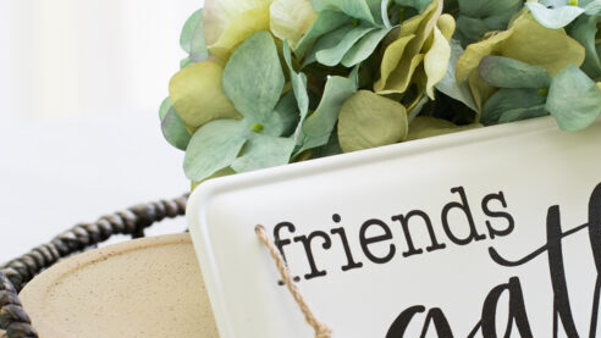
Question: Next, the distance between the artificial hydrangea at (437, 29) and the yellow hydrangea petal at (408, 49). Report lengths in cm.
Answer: 2.2 centimetres

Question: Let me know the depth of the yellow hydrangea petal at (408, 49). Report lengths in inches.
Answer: 35.2 inches

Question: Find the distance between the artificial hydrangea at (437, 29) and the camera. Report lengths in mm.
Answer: 879 millimetres

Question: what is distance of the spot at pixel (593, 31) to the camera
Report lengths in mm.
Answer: 905 millimetres

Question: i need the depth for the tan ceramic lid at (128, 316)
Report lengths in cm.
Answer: 85.4 centimetres

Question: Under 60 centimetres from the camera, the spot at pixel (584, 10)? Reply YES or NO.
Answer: NO

